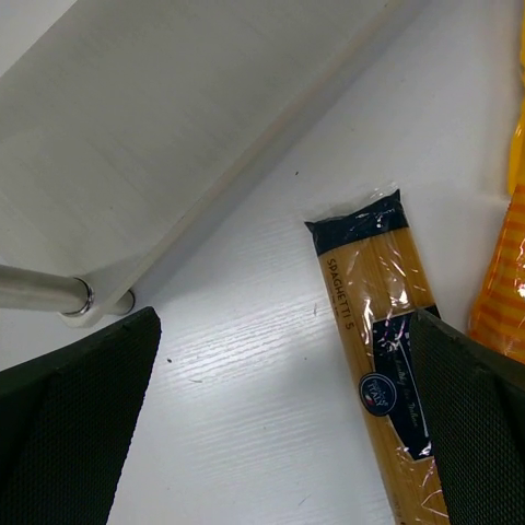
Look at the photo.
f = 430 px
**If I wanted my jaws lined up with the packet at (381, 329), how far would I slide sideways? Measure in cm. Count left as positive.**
-6.8

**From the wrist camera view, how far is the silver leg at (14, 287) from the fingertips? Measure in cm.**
18.0

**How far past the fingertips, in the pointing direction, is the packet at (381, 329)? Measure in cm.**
8.9

